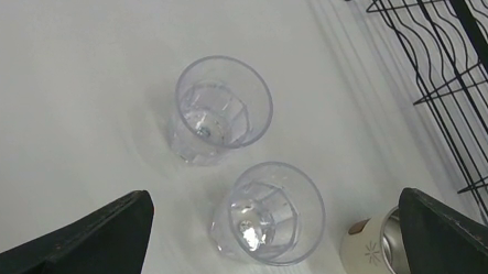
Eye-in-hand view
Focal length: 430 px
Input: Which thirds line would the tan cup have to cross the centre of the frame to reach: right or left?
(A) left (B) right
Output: A
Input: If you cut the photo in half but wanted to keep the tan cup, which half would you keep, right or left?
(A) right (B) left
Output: A
